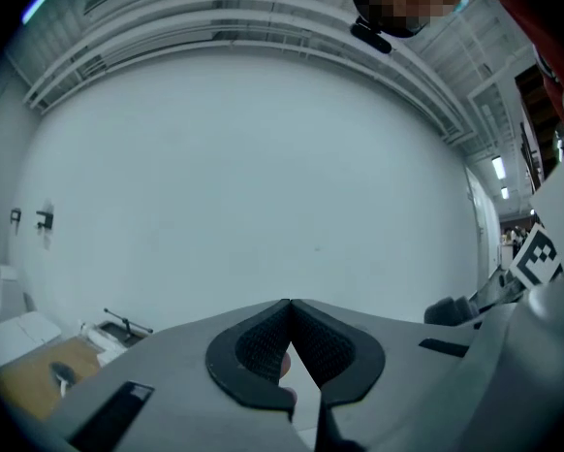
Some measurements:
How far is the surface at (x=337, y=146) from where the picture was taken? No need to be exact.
The surface at (x=337, y=146) has a depth from the camera of 694 mm.
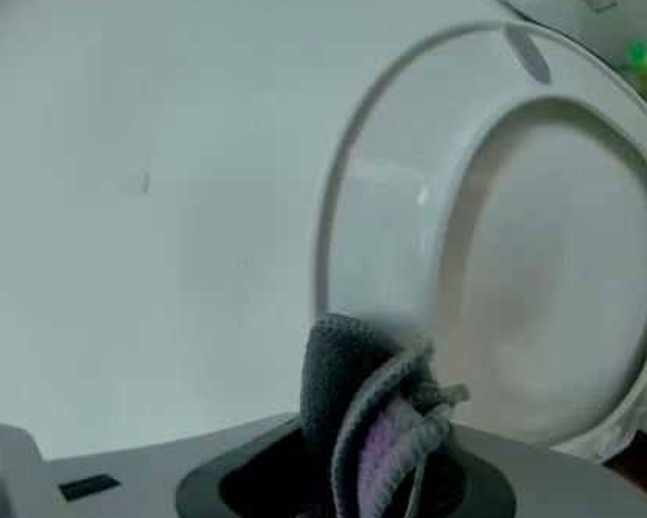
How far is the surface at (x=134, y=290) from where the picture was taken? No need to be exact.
The surface at (x=134, y=290) has a depth from the camera of 285 mm.
